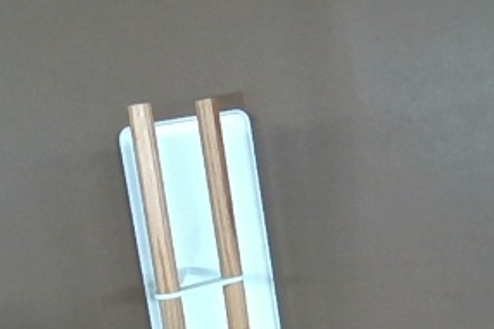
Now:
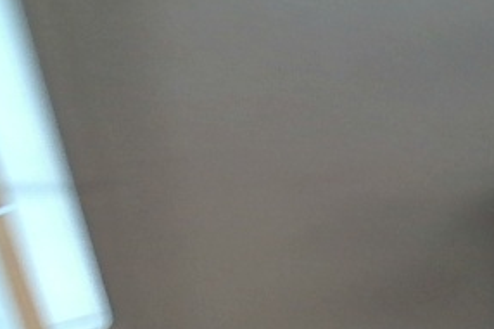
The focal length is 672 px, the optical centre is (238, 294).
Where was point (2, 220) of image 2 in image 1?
[238, 286]
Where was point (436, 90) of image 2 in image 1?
out of view
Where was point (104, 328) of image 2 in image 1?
out of view
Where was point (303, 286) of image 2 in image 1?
out of view
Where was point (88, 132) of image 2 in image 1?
[294, 239]
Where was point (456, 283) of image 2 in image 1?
out of view
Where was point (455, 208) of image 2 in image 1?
out of view
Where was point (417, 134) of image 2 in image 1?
out of view
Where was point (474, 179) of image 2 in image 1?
out of view
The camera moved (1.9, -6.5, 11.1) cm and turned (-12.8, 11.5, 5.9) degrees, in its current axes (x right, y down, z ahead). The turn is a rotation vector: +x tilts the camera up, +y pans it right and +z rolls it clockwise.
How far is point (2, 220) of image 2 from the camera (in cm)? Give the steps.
Same point in image 1: (238, 286)
Lens distortion: small
Corrected for the turn = (238, 286) rotated by (12.8, -11.5, -5.9) degrees = (90, 138)
Disparity in x = 90 - 2 = 88 px
Pixels from centre = 90 - 238 = -148 px
Depth = (focal length · move right - pixels from centre · move ahead) / disparity = (672 · 1.9 - (-148) · 11.1) / 88 = (1276.8 - (-1642.8)) / 88 = 2919.6 / 88 = 33.2 cm
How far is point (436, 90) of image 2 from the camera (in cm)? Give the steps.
Same point in image 1: out of view, so can't triangulate
Depth by eye ≈ 46.1 cm
